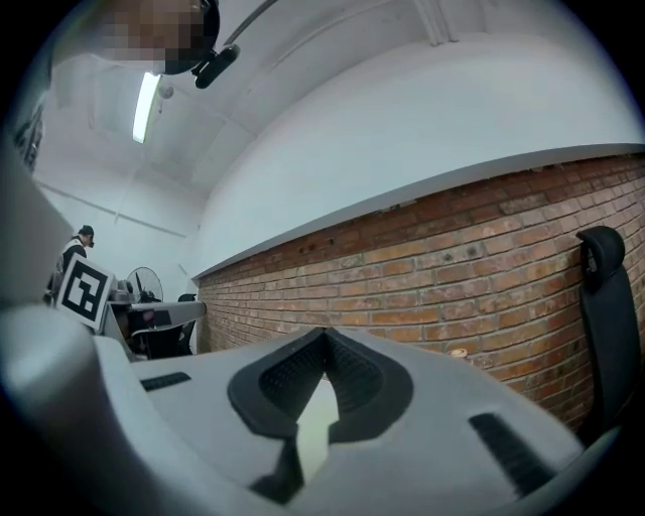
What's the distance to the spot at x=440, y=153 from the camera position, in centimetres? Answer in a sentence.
Along the camera's viewing axis, the spot at x=440, y=153 is 36.6 centimetres out.
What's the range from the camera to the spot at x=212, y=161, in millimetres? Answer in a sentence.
Looking through the camera, the spot at x=212, y=161 is about 1799 millimetres away.
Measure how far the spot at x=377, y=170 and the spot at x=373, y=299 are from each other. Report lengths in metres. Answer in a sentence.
Taking depth into account, the spot at x=377, y=170 and the spot at x=373, y=299 are 0.468 metres apart.
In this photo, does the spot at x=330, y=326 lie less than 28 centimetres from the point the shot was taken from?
no
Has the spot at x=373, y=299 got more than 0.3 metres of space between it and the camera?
yes
